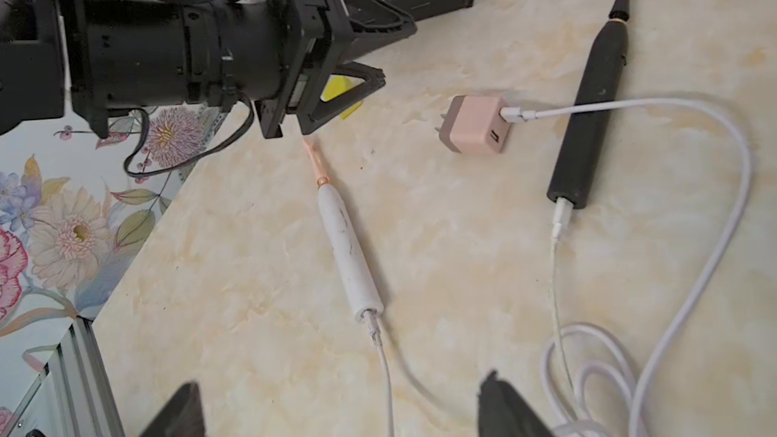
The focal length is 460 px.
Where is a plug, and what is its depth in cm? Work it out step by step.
Pixel: (475, 128)
Edge pixels: (441, 124), (509, 124)
Size in pixels = 509 − 441 = 68 px
Physical size ≈ 5.2 cm
Depth = focal length × physical size / size in pixels = 460 × 5.2 / 68 = 35.2 cm
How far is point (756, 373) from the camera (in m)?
0.22
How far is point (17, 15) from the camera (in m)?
0.21
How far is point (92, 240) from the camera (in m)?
0.68
